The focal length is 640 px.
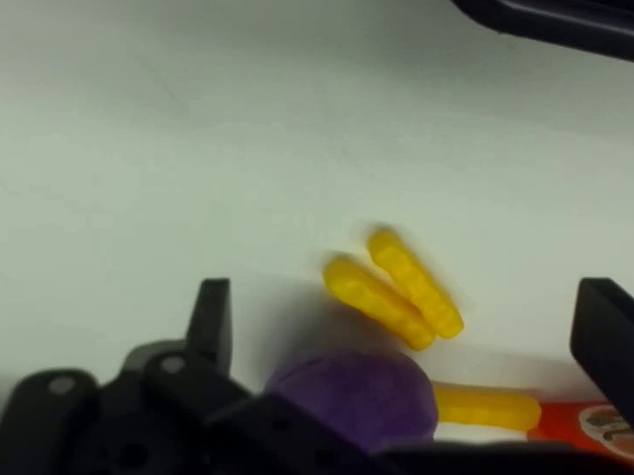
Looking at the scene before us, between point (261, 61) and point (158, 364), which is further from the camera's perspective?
point (261, 61)

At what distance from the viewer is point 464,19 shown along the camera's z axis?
22.7 cm

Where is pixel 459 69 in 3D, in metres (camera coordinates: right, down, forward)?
(0.051, -0.061, 0.235)

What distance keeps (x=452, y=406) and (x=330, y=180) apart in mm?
116

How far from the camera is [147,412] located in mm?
111

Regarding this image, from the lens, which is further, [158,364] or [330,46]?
[330,46]

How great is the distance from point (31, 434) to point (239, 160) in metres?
0.158

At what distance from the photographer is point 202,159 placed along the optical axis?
0.238m

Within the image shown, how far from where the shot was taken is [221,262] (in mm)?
256

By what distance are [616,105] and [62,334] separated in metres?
0.238

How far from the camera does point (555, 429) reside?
0.936ft

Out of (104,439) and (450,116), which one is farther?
(450,116)

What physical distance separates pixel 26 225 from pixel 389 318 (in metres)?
0.149

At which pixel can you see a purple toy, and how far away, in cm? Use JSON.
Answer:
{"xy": [360, 398], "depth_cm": 23.2}

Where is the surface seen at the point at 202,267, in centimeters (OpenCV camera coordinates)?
(-4.7, 1.2, 25.6)

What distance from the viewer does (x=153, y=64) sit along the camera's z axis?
222mm

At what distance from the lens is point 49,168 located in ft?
0.766

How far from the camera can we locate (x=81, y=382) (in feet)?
0.354
